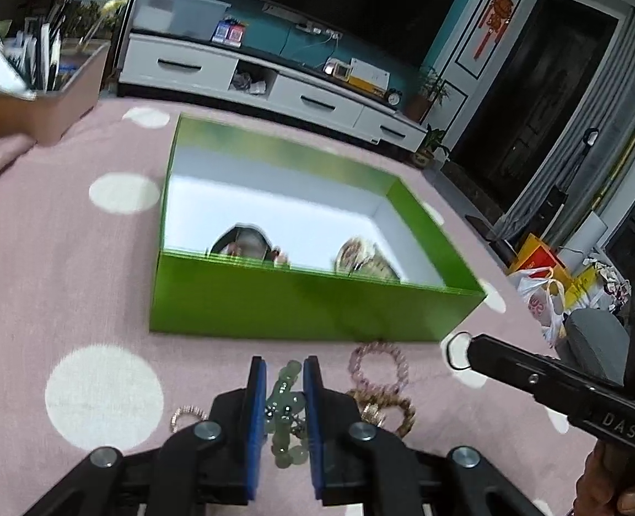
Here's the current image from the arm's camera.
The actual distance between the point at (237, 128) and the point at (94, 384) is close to 26.8 centimetres.
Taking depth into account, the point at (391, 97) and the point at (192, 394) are 243.1 centimetres apart.
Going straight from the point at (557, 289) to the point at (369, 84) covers 182.5 centimetres.
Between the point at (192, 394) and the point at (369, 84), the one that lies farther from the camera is the point at (369, 84).
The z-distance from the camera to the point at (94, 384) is 15.3 centimetres.
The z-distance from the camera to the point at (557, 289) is 101.9 centimetres.
